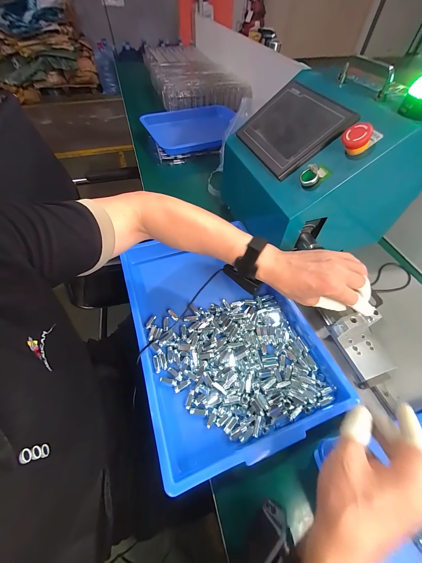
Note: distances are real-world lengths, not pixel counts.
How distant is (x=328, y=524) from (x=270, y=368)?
0.636 ft

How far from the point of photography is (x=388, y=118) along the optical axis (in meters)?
0.344

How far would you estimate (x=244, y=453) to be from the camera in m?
0.293

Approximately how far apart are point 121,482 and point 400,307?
61.9 centimetres

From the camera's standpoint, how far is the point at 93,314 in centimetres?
89.4

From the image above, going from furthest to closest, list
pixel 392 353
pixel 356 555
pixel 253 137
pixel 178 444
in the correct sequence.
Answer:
pixel 253 137
pixel 392 353
pixel 178 444
pixel 356 555

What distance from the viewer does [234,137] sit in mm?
516

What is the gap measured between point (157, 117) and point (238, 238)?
848mm

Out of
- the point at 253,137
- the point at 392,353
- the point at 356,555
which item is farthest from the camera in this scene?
the point at 253,137

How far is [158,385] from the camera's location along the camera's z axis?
365mm

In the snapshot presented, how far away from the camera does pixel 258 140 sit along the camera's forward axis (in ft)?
1.533

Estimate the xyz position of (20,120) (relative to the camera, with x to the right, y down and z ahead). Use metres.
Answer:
(-0.555, -0.470, 0.659)

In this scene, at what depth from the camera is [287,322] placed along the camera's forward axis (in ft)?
1.417

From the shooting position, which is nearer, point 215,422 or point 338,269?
point 338,269

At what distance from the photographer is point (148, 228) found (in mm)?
356

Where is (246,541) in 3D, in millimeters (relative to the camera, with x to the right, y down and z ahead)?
(42, 311, 270)

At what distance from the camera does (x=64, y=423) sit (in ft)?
0.959

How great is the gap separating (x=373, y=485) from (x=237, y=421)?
0.174 meters

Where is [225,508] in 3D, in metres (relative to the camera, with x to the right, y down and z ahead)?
(0.019, 0.302, 0.301)

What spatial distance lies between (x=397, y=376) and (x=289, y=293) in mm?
236

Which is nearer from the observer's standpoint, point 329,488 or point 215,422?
point 329,488

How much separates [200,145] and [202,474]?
0.857 meters

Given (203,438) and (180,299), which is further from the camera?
(180,299)
